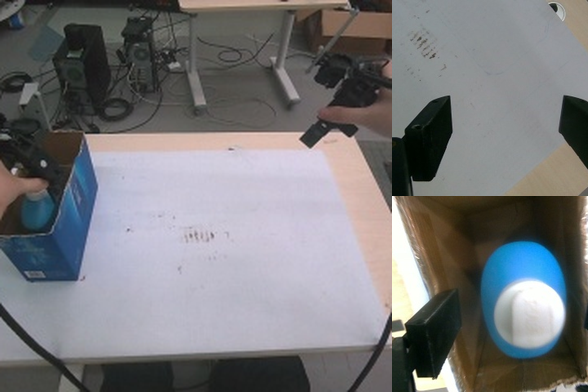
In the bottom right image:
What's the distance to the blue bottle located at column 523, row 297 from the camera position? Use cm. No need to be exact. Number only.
11
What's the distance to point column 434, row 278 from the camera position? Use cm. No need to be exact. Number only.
10
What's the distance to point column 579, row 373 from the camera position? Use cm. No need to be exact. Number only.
13
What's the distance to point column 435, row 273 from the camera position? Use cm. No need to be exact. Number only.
11
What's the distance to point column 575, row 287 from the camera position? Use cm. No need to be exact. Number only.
12
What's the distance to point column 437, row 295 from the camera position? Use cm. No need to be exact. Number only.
10
